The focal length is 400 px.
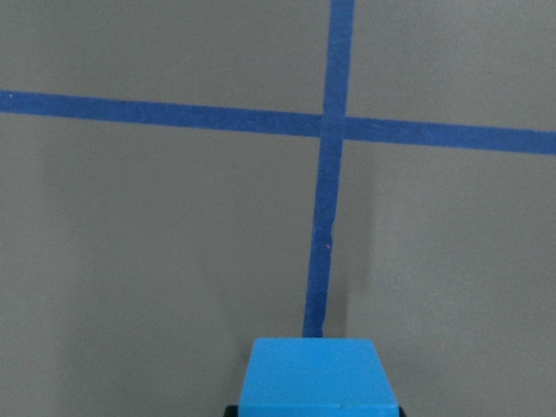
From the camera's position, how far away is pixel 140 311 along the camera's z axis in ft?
0.634

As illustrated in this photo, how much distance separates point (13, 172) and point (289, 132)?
13.0 centimetres

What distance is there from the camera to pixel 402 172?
0.177 m

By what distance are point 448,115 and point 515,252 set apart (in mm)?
68

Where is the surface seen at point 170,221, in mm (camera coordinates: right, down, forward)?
(-50, 7, 186)

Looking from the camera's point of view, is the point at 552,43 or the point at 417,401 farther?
the point at 417,401

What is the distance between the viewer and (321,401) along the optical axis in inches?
5.08

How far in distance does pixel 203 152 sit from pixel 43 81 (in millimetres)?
79

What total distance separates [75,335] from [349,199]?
14.9 centimetres

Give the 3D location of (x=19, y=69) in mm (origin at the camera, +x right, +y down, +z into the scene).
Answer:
(-117, -62, 180)

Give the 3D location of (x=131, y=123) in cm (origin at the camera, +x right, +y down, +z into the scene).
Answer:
(-6.6, -3.7, 18.0)

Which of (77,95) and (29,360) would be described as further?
(29,360)

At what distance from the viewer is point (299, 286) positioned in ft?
0.614

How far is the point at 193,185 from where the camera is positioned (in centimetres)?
18.3

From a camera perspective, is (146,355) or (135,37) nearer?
(135,37)

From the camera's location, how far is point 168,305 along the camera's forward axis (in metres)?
0.192

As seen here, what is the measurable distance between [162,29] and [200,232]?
0.298ft

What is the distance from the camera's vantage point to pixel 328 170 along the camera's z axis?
17.9 cm

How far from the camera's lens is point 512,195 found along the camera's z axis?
17.6cm

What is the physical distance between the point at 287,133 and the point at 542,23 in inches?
4.51

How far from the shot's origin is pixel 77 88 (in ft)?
0.589
